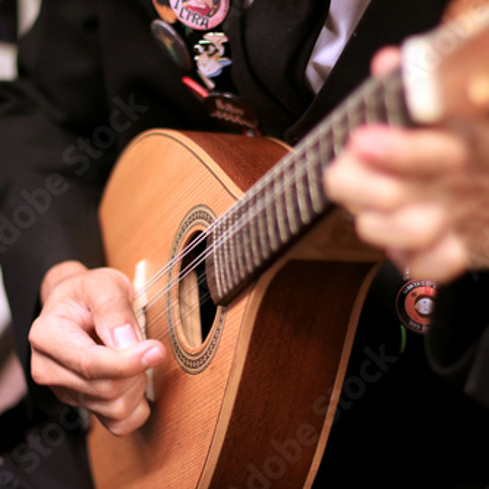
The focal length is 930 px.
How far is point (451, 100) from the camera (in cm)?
31.8
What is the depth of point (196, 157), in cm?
53.8
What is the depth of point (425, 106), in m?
0.319
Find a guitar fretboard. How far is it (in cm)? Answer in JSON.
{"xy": [292, 191], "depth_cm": 41.1}
